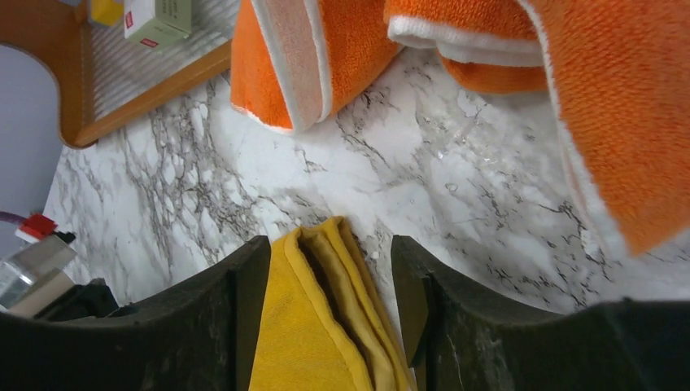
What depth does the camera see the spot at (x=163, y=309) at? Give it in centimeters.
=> about 7.3cm
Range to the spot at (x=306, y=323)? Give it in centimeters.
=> about 23.6cm
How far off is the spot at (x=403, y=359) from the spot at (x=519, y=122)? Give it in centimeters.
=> about 14.2cm
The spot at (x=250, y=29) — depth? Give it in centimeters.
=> about 21.2cm
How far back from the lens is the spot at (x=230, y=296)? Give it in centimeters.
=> about 9.9cm
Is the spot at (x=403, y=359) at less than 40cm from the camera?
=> yes
